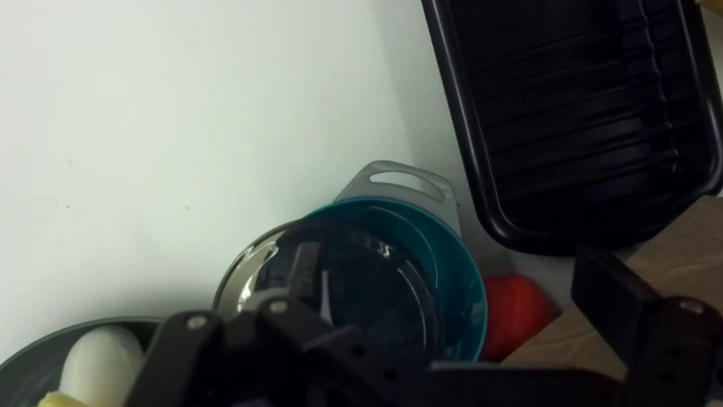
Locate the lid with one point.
[363, 281]
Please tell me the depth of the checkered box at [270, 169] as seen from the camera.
No checkered box in view, so I can't say.
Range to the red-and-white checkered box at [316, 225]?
I can't see the red-and-white checkered box here.
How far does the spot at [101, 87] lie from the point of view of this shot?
30.2 cm.
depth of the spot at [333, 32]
29.8 cm.
